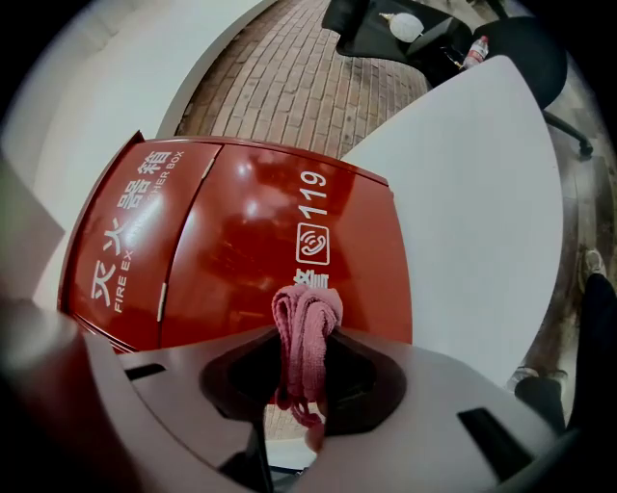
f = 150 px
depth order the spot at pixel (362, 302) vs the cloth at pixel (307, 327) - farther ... The spot at pixel (362, 302)
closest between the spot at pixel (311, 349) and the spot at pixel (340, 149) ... The spot at pixel (311, 349)
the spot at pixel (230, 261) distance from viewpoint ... 0.129 m
